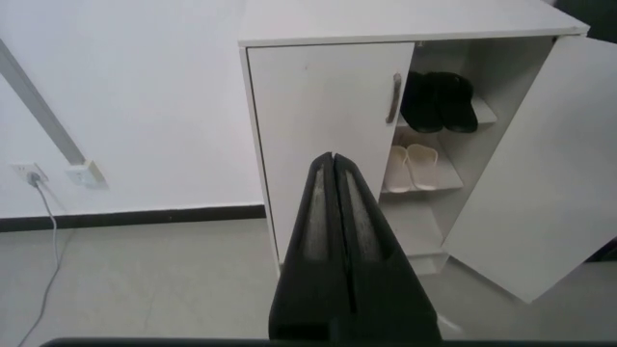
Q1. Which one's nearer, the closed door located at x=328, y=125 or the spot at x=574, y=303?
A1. The closed door located at x=328, y=125.

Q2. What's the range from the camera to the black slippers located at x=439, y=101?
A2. 68.7 cm.

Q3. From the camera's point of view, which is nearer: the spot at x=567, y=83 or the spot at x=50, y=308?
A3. The spot at x=567, y=83.

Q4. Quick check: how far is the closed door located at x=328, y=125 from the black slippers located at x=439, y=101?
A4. 29.0 cm.

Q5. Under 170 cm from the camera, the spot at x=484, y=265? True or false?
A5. True.

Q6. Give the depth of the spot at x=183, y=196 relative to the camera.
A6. 106.3 cm.

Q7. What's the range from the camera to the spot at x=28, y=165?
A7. 92.7 cm.

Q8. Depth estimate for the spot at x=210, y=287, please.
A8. 100.1 cm.

